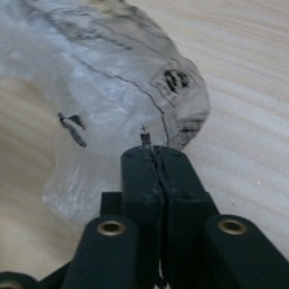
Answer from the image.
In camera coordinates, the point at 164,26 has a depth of 20 cm.
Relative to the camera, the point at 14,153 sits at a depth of 16 cm.
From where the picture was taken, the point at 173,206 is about 8 cm away.
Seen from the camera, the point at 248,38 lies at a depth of 19 cm.
